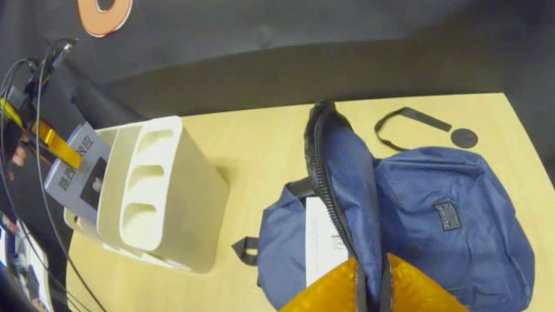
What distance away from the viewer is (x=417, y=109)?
0.582 metres

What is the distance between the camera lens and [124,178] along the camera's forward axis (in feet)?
1.731

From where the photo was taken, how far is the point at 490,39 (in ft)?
1.346

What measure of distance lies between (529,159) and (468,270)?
305mm

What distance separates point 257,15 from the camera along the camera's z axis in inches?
20.77

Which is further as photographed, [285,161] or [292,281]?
[285,161]

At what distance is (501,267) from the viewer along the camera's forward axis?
27.1cm

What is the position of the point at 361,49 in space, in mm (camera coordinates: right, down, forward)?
(155, -242, 521)

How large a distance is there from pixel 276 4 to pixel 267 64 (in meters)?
0.157

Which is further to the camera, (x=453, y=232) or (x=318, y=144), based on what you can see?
(x=453, y=232)

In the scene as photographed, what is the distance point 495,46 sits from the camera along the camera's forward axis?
418 millimetres

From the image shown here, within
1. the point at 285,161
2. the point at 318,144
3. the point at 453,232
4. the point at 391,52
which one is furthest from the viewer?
the point at 285,161

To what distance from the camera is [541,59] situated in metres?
0.386

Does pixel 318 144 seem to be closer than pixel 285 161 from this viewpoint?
Yes

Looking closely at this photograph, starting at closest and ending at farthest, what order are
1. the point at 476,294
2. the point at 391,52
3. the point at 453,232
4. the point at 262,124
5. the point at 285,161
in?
the point at 476,294 → the point at 453,232 → the point at 391,52 → the point at 285,161 → the point at 262,124

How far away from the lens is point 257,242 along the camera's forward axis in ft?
1.578

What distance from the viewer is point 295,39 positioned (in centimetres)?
54.4

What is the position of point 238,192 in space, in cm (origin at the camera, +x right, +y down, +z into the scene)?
(-8.1, 8.1, 58.4)

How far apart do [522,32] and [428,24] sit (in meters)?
0.203

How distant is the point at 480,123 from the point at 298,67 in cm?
42.1

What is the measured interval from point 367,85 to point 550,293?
1.958 feet

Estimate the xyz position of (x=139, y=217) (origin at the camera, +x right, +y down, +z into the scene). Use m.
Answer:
(-0.228, 0.105, 0.412)

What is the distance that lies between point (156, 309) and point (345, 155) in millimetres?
547
